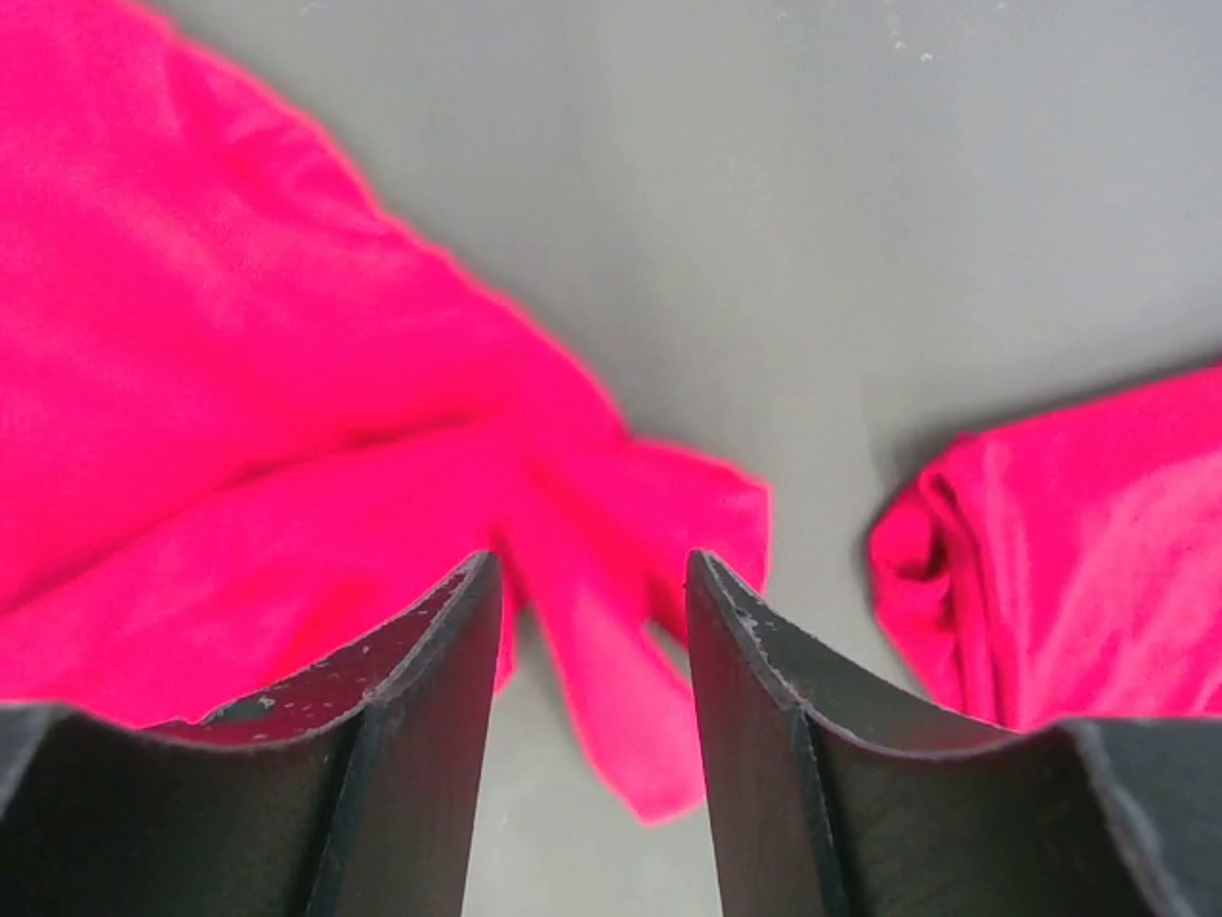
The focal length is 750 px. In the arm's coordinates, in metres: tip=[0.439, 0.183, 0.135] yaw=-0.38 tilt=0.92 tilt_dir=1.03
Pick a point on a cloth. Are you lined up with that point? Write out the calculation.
Cloth: at (273, 411)
Going straight down, the gripper lands at: (540, 540)
Offset right in the image ≈ -0.081 m
Offset up in the image ≈ 0.039 m
Image right, in the arm's axes = (cos(yaw), sin(yaw)) = (cos(-0.38), sin(-0.38)) = (0.929, -0.371)
Image up, in the arm's axes = (-sin(yaw), cos(yaw)) = (0.371, 0.929)
Move = offset right * image right + offset up * image up = -0.081 * (0.929, -0.371) + 0.039 * (0.371, 0.929) = (-0.061, 0.066) m
New position = tip + move = (0.439, 0.183) + (-0.061, 0.066) = (0.378, 0.249) m
Distance to move = sqrt((-0.061)^2 + 0.066^2) = 0.090 m
Lined up (within 0.02 m)? 0.090 >= 0.02, so no
